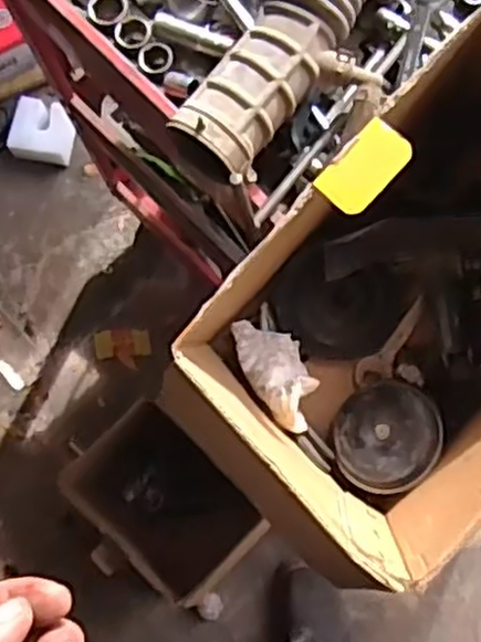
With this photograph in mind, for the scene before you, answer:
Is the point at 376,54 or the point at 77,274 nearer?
the point at 376,54

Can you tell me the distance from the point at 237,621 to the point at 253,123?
0.970m

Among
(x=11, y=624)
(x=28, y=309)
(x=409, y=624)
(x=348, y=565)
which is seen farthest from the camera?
(x=28, y=309)

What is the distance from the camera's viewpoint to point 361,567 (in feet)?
1.382

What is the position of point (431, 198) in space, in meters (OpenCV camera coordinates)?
(0.151, -0.097, 0.616)

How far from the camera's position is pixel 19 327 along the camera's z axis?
145.8 cm

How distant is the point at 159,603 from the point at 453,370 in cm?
93.9

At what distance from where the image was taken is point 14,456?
1397 millimetres

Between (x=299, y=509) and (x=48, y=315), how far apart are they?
1113 millimetres

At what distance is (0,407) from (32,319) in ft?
0.535

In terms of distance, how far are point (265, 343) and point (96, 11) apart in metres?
0.363

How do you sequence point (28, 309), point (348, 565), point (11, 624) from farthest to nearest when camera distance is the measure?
point (28, 309)
point (348, 565)
point (11, 624)

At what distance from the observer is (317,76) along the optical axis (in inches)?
24.69

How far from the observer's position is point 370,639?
1316 mm

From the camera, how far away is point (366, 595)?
135.9 cm

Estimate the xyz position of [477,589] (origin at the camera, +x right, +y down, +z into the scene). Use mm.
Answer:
(396, 447, 1343)

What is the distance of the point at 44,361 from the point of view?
1449 mm

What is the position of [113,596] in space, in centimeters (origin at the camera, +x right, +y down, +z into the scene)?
(-21.3, 46.2, 138.5)

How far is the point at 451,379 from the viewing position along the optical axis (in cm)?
59.1

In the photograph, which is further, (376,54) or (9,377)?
(9,377)

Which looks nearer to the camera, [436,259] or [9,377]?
[436,259]

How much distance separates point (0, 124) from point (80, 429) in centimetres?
58.5

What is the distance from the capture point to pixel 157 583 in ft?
4.008
